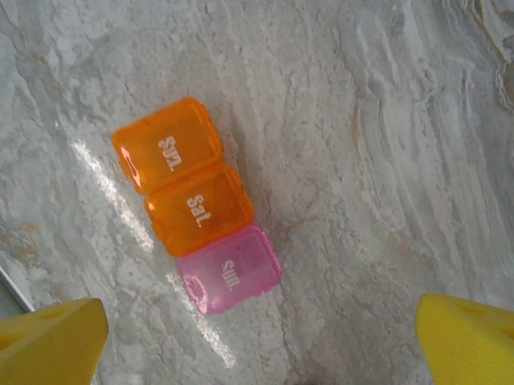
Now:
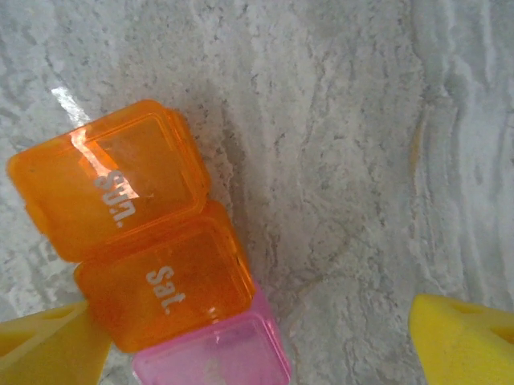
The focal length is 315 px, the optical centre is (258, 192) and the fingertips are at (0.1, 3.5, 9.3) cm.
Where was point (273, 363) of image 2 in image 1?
[268, 263]
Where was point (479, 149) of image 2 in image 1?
[399, 126]
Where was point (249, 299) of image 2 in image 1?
[250, 217]
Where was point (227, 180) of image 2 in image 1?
[234, 154]
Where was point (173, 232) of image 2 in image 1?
[203, 173]
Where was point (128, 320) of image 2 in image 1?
[176, 232]
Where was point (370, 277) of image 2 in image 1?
[337, 219]
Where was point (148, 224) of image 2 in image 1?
[188, 168]
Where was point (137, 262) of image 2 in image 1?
[182, 193]
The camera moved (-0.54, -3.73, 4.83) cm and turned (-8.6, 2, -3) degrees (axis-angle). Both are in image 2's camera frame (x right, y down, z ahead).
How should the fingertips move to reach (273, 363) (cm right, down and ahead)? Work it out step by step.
Same point in image 1: (268, 263)
Lens distortion: small
Corrected for the turn = (268, 263) rotated by (8.6, -2, 3) degrees = (254, 215)
Parallax in y = 215 - 363 = -148 px
Pixels from centre = 215 - 192 = 23 px
Depth = (focal length × move down - pixels from centre × move ahead) / parallax = (315 × (-3.73) - 23 × 4.83) / (-148) = (-1174.95 - 111.09) / (-148) = -1286.04 / (-148) = 8.7 cm
Right of the camera = (x - centre x) × depth / focal length = (273 - 258) × 8.7 / 315 = 0.4 cm
Down from the camera = (y - centre y) × depth / focal length = (363 - 192) × 8.7 / 315 = 4.7 cm
From the fingertips = (right, down, depth) - fingertips = (0.4, 4.7, 8.7) - (0.1, 3.5, 9.3) = (0.3, 1.2, -0.6) cm
Between the fingers? yes
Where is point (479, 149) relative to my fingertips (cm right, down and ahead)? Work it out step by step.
Same point in image 1: (399, 126)
Lens distortion: small
Corrected for the turn = (399, 126) rotated by (8.6, -2, 3) degrees = (396, 84)
Parallax in x = 396 - 479 = -83 px
Pixels from centre = 396 - 258 = 138 px
Depth = (focal length × move right - pixels from centre × move ahead) / parallax = (315 × (-0.54) - 138 × 4.83) / (-83) = (-170.1 - 666.54) / (-83) = -836.64 / (-83) = 10.1 cm
Right of the camera = (x - centre x) × depth / focal length = (479 - 258) × 10.1 / 315 = 7.1 cm
Down from the camera = (y - centre y) × depth / focal length = (149 - 192) × 10.1 / 315 = -1.4 cm
From the fingertips = (right, down, depth) - fingertips = (7.1, -1.4, 10.1) - (0.1, 3.5, 9.3) = (7.0, -4.9, 0.8) cm
Between the fingers? no
